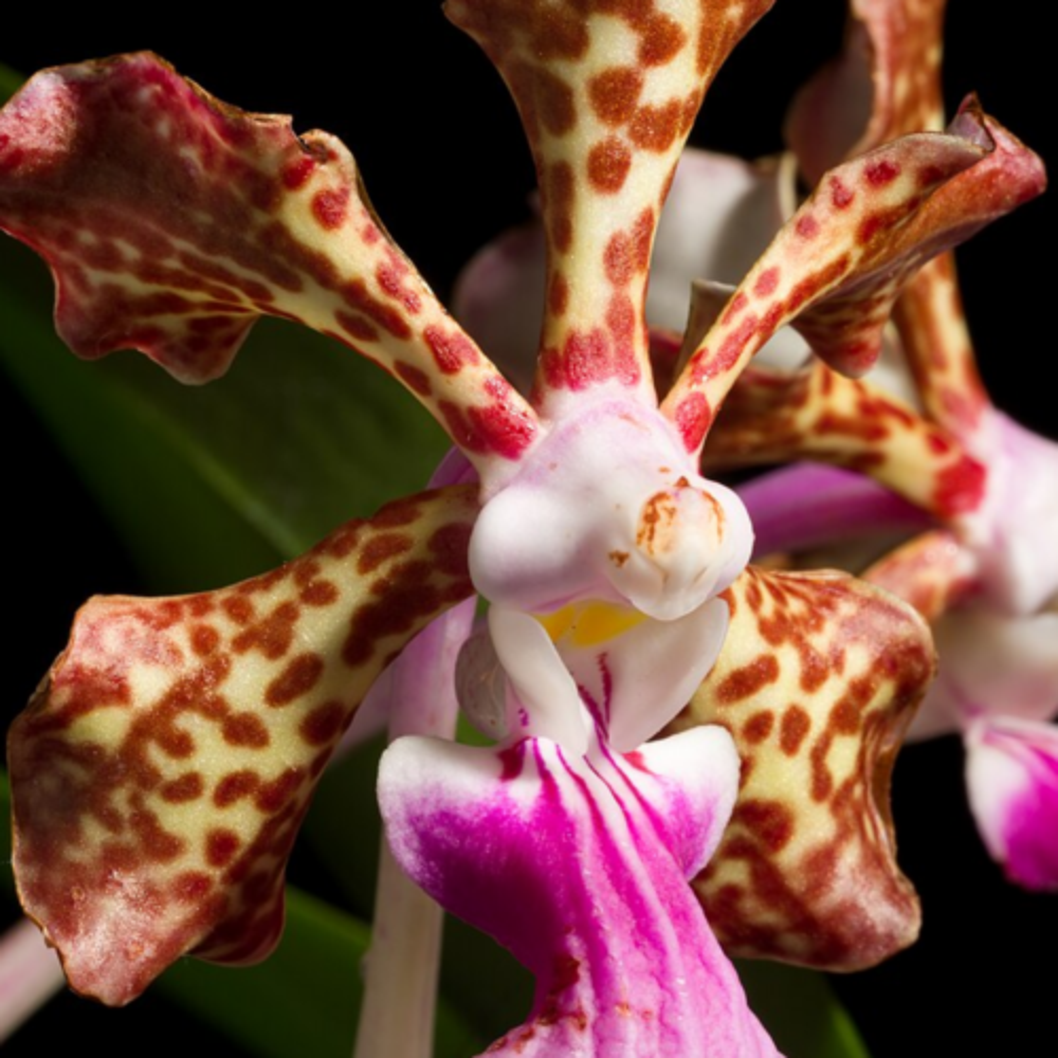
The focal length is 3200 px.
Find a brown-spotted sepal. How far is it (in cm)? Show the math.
Position in the image: (208, 745)
Endpoints: (47, 936), (453, 487)
Span in pixels = sqrt((453 - 47)^2 + (936 - 487)^2) = 605 px
Physical span: about 2.9 cm
Distance = focal length * physical span / span in pixels = 3200 * 2.9 / 605 = 15.3 cm
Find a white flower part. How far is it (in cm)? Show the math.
Position in the image: (610, 521)
Endpoints: (475, 527), (745, 513)
Span in pixels = sqrt((745 - 475)^2 + (527 - 513)^2) = 270 px
Physical span: about 1.2 cm
Distance = focal length * physical span / span in pixels = 3200 * 1.2 / 270 = 14.2 cm
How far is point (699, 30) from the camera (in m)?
0.153
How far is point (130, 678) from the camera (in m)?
0.150
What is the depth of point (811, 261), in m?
0.155
